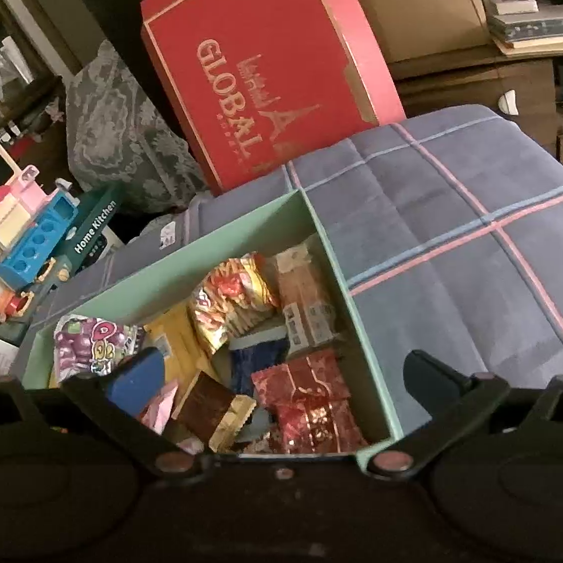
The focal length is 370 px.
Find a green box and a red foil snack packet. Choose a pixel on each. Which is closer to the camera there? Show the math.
Green box: at (283, 222), depth: about 35.1 cm
Red foil snack packet: at (311, 376), depth: about 23.6 cm
Comparison: 23.6 < 35.1
Closer to the camera: red foil snack packet
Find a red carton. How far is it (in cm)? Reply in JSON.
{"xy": [266, 55], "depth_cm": 48.3}
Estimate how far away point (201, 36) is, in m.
0.48
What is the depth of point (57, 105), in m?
1.08
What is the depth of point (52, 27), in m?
0.99
